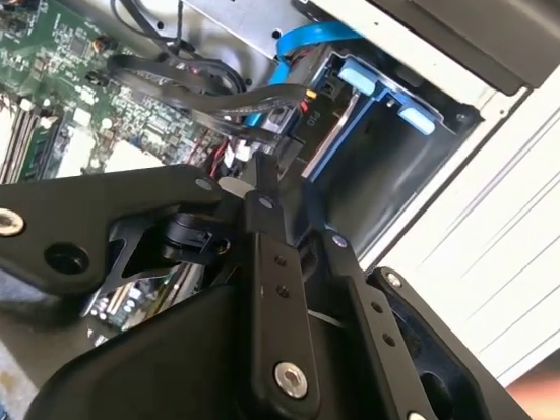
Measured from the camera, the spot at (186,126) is 0.333 meters away.
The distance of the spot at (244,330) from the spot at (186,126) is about 0.282 meters.
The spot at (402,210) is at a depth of 0.192 meters.
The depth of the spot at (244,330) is 0.076 meters.
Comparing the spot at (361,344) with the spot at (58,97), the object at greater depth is the spot at (58,97).
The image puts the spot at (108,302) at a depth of 0.416 meters.
